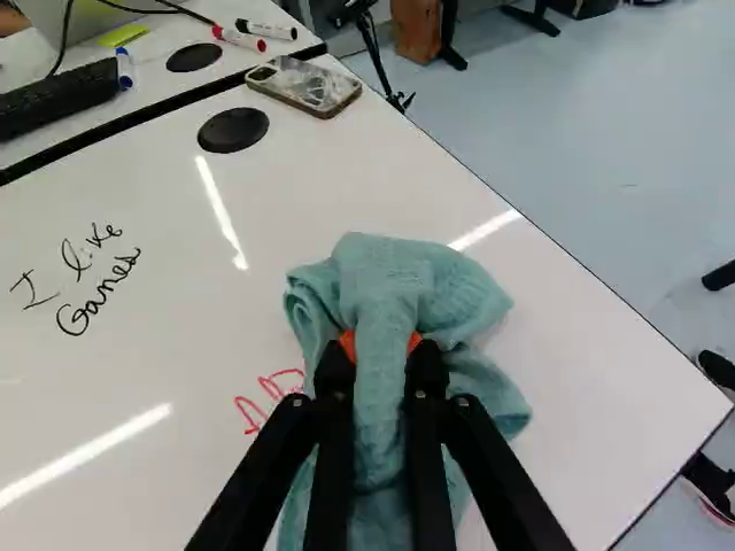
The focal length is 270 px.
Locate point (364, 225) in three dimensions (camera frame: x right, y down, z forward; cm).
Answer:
(-1.3, -5.8, 26.5)

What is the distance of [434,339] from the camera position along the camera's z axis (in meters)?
0.161

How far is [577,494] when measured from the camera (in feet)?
0.530

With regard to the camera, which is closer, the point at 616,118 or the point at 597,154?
the point at 597,154

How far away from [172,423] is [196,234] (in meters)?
0.169

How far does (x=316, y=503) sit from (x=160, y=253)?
0.274 metres

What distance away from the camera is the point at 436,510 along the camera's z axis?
8.4cm

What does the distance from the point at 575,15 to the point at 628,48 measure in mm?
514

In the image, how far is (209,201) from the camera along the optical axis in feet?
0.946

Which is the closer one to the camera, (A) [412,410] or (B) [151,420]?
(A) [412,410]

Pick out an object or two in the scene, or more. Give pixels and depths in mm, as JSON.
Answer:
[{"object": "round black disc", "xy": [233, 130], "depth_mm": 339}]

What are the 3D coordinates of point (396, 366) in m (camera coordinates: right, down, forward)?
(0.009, 0.036, 0.122)

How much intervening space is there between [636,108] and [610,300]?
2.192m

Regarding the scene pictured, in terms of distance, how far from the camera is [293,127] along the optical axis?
33.9cm

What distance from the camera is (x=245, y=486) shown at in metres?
0.091

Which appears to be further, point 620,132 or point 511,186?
point 620,132

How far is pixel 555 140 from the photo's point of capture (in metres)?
1.478

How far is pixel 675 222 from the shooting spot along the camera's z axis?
1201 millimetres
